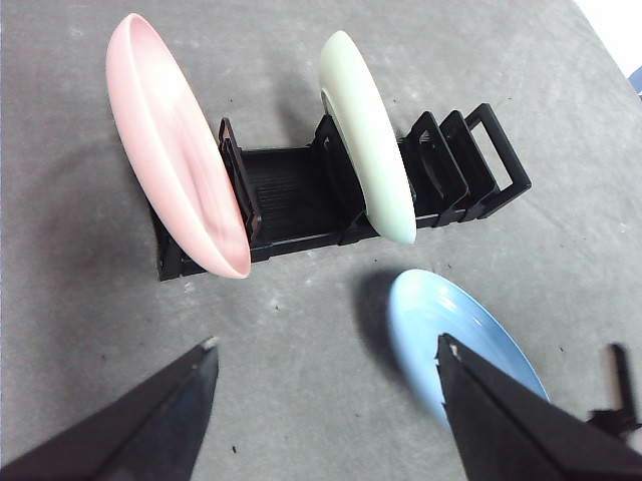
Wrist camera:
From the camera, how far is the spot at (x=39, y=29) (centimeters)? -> The camera is 46 centimeters from the spot at (x=39, y=29).
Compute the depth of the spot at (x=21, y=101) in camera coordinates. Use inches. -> Depth: 16 inches.
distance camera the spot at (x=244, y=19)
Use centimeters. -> About 58 centimeters from the camera.
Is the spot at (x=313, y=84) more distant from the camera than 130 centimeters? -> no
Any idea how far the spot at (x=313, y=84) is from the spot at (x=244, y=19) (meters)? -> 0.12 meters
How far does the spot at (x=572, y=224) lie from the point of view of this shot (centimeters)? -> Estimated at 65 centimeters.
